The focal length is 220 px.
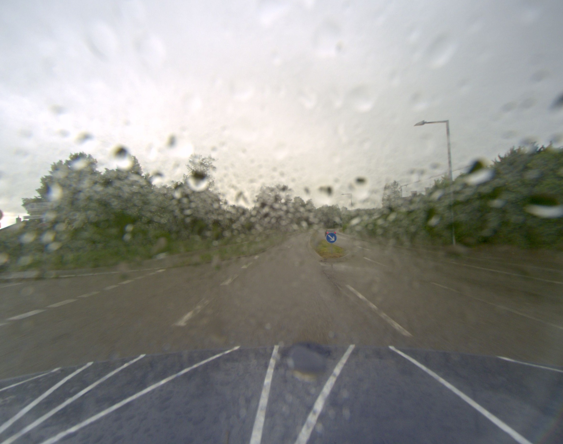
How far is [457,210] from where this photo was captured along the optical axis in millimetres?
13609

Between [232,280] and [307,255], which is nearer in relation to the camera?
[232,280]

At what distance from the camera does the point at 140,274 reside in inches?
355

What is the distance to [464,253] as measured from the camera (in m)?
12.9

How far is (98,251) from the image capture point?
1323cm

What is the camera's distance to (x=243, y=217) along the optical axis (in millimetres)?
62740

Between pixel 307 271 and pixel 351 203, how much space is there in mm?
37666

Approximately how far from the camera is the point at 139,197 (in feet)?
79.8

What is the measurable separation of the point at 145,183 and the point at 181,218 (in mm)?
7048

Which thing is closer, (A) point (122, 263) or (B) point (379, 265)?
(B) point (379, 265)

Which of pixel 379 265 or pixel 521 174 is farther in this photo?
pixel 521 174

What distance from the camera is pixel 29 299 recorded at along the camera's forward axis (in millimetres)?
5578

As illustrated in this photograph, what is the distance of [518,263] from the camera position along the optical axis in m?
9.21

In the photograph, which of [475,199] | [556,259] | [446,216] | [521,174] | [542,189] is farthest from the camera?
[446,216]

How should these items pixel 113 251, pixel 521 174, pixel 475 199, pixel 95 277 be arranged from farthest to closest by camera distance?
1. pixel 113 251
2. pixel 475 199
3. pixel 521 174
4. pixel 95 277

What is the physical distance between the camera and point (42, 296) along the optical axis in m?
5.92

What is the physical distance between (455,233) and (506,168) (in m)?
4.17

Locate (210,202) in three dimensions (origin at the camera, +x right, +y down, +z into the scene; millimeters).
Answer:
(-7373, -1961, 23187)

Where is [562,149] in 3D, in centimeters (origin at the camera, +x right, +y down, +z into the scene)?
(1204, -306, 998)

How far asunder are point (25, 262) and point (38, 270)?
3.00m

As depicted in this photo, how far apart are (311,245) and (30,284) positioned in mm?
19252

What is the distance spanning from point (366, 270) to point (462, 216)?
902cm

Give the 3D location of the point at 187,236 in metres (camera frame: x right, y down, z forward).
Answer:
(-17.39, 2.73, 40.71)
